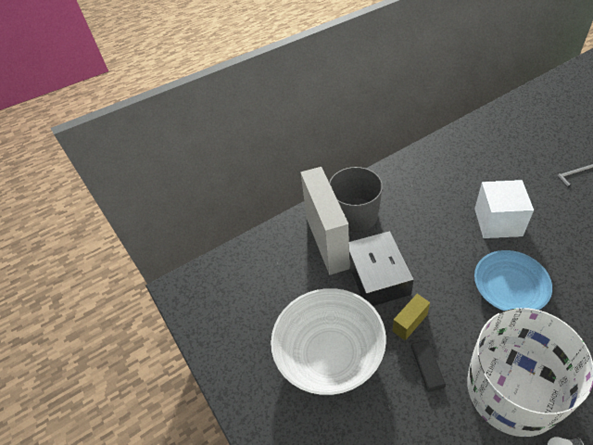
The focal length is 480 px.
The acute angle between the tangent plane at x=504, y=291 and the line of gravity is 90 degrees.
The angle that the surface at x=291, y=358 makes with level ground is 47 degrees.
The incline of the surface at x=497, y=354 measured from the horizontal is 0 degrees.
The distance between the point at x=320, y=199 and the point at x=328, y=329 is 17.1 cm.
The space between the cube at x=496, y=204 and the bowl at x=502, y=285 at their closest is 3.8 cm.
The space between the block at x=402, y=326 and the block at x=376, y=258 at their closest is 1.8 cm.
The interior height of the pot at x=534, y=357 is 8.5 cm.
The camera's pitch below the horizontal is 49 degrees.
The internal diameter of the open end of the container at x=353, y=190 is 7.6 cm.
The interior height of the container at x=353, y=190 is 6.4 cm.
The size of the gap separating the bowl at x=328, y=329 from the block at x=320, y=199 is 5.1 cm.
